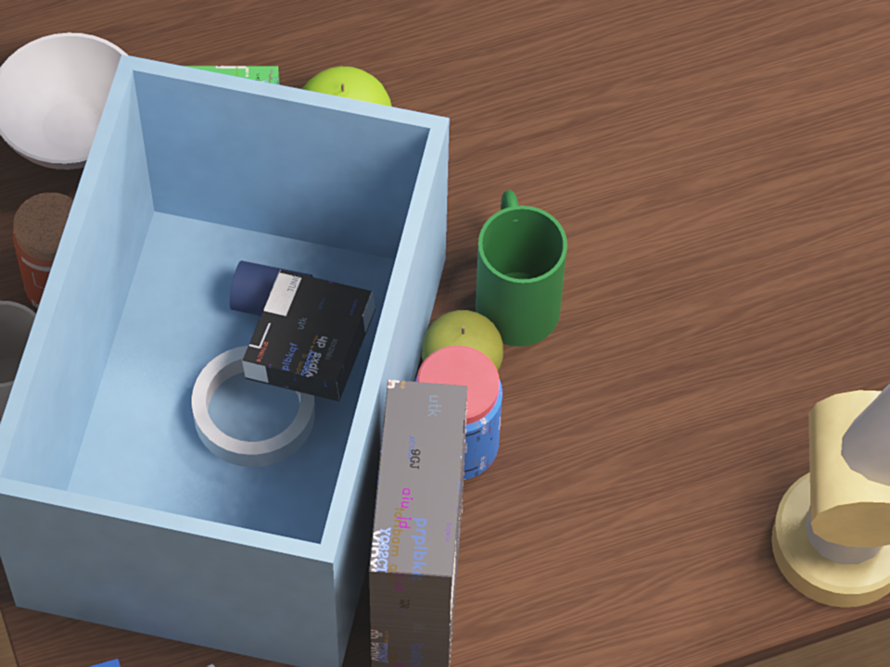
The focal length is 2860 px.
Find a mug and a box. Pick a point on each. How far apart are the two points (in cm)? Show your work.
Mug: pixel (521, 257), depth: about 235.3 cm
Box: pixel (309, 335), depth: about 226.1 cm
Gap in the image plane: about 18.2 cm
Depth gap = 235.3 - 226.1 = 9.2 cm
Total distance = sqrt(gap in the image plane^2 + depth gap^2) = sqrt(18.2^2 + 9.2^2) = 20.4 cm
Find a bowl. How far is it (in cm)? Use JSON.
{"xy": [57, 97], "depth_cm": 245.0}
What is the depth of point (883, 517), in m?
2.110
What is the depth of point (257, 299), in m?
2.324
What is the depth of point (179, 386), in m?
2.324
